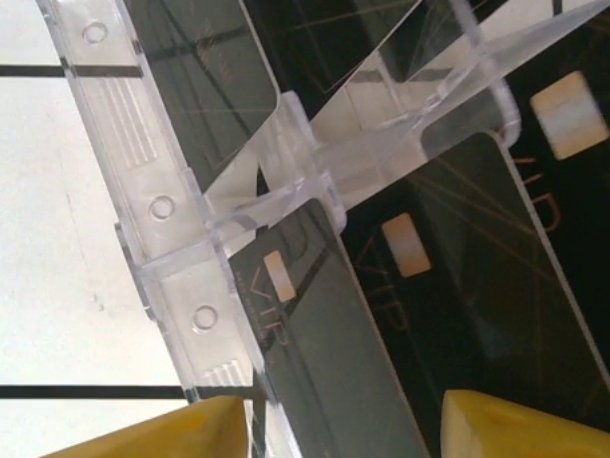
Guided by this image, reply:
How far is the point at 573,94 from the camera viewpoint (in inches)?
3.02

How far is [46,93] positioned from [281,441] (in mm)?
132

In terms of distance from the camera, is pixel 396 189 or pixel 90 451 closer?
pixel 90 451

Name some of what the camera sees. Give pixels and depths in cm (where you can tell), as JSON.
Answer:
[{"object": "credit cards", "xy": [492, 261], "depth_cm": 8.4}, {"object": "clear slotted tray", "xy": [158, 208]}]

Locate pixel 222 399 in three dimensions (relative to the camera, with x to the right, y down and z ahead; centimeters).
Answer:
(-1.3, 2.8, 8.7)

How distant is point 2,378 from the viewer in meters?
0.163

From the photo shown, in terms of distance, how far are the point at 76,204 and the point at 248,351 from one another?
0.232 feet

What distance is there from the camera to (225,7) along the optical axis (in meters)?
0.110

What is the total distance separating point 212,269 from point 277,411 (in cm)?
4.7

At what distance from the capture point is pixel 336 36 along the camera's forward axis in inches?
3.78

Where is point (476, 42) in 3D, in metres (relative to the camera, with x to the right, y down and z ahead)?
(0.027, -0.030, 0.082)

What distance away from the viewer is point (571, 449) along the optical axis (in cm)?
6.8

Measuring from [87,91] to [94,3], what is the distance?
3.0cm

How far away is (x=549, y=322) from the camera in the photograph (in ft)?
0.262

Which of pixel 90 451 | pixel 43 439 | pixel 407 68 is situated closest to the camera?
pixel 90 451

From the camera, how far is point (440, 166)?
0.283 feet

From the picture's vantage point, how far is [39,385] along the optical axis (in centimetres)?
16.3
